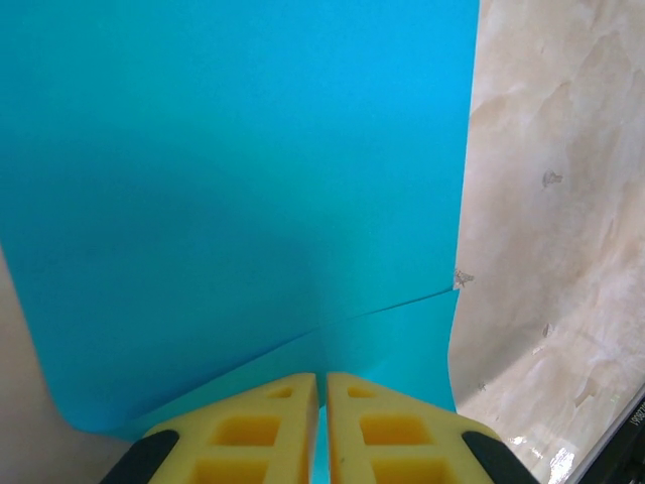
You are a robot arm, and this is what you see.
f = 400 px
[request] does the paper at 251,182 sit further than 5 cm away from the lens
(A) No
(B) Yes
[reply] B
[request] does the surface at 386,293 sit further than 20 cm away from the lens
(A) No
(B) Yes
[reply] A
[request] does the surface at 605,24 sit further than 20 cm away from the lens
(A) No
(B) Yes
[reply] A
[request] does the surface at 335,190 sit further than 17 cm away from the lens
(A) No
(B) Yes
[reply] A
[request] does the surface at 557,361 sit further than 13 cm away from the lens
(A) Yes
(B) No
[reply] A
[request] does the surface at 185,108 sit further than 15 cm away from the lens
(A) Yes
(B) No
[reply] B
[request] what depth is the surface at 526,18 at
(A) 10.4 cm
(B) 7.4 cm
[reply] A
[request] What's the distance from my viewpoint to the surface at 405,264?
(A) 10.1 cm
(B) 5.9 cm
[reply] A
